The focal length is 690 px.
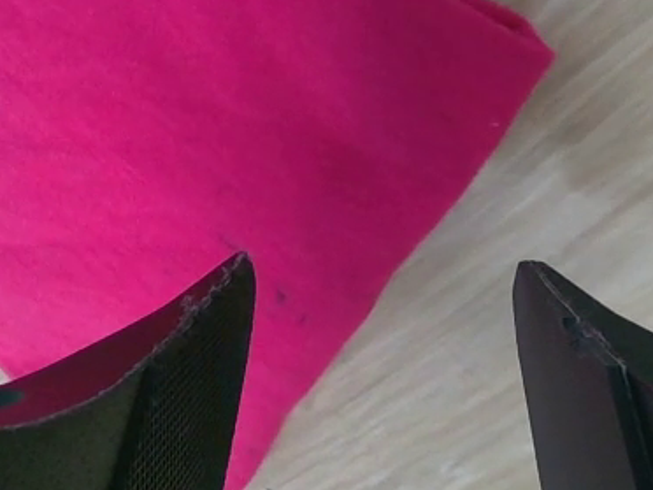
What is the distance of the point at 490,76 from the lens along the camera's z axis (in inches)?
5.77

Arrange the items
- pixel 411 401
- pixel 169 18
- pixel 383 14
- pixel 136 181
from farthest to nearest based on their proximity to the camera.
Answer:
pixel 411 401 > pixel 136 181 > pixel 169 18 > pixel 383 14

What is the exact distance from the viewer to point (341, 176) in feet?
0.57

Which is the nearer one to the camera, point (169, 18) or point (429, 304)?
point (169, 18)

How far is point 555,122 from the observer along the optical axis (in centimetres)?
16.0

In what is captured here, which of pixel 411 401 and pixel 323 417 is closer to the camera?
pixel 411 401

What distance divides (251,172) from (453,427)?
10.3 centimetres

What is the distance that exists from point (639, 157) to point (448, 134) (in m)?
0.05

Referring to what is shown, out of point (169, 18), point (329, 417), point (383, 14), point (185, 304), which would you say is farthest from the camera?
point (329, 417)

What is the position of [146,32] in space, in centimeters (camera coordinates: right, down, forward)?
(-4.5, -5.3, 17.5)

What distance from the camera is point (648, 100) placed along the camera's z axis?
0.15 metres

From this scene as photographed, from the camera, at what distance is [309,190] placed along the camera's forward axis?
0.584ft

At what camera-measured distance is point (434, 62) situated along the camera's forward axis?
15.0 cm

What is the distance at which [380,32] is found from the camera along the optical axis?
151 millimetres

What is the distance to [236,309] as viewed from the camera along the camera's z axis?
0.14 m

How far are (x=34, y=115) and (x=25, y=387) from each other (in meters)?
0.13

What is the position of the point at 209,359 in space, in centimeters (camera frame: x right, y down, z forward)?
(-1.9, 1.8, 11.7)

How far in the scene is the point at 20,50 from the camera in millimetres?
194

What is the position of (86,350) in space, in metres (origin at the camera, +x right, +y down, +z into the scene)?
(-0.033, 0.014, 0.101)

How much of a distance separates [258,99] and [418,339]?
0.09 m

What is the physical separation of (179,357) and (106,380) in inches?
0.55

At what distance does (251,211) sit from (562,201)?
0.267 ft

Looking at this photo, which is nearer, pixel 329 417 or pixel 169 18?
pixel 169 18
